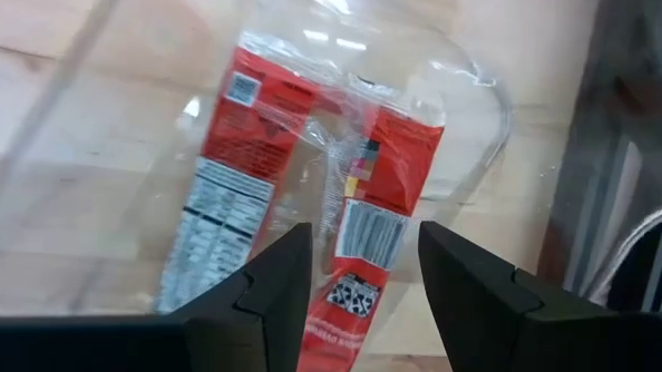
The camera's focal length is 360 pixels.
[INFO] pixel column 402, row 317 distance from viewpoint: 20.9 centimeters
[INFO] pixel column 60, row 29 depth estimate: 15.8 centimeters
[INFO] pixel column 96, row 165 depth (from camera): 17.0 centimeters
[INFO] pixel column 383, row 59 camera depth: 17.8 centimeters
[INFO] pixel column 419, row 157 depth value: 17.1 centimeters
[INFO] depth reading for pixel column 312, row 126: 16.0 centimeters
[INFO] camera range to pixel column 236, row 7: 16.7 centimeters
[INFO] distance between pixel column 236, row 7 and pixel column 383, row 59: 7.4 centimeters
